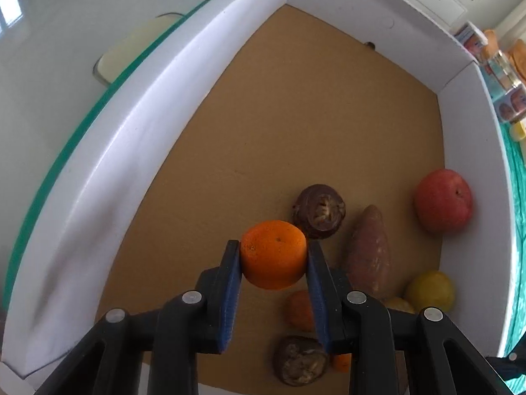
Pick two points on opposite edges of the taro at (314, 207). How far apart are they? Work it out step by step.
Actual span ≈ 4.0 cm
Edge pixels: (300, 193), (337, 230)
Span in the image = √((337 - 300)² + (230 - 193)²) = 52 px
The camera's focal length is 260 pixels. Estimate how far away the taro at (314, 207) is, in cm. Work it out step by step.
Depth = focal length · actual span / span in the image = 260 · 4.0 / 52 = 20.0 cm
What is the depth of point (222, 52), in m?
0.193
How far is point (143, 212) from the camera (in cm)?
17.1
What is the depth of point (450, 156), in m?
0.280
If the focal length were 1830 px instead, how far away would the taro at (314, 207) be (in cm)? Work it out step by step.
Depth = focal length · actual span / span in the image = 1830 · 4.0 / 52 = 140.8 cm
